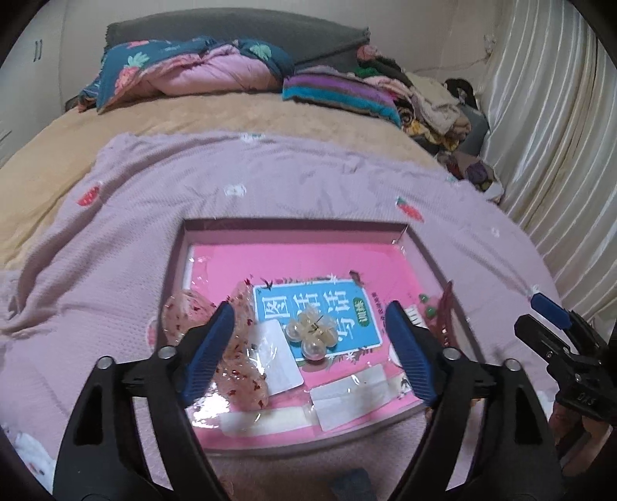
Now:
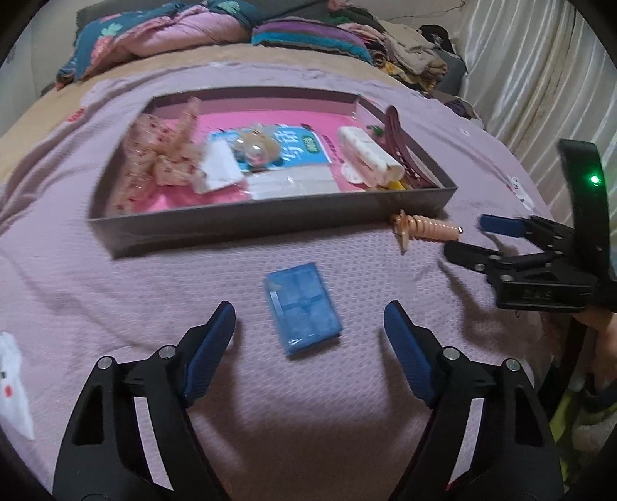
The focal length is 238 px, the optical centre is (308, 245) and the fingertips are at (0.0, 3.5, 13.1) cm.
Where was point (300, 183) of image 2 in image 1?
[358, 393]
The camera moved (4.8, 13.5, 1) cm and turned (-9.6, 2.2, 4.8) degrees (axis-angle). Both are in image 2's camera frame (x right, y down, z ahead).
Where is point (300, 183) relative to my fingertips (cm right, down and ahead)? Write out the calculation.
Match in image 1: (358, 393)
Lens distortion: too large to triangulate
Depth ≈ 17.4 cm
Right of the camera ≈ -0.5 cm
Down from the camera ≈ -4.7 cm
From the fingertips = (right, down, depth) − fingertips = (-0.5, -4.7, 17.4) − (0.0, 3.5, 13.1) = (-0.5, -8.2, 4.3) cm
Between the fingers? no
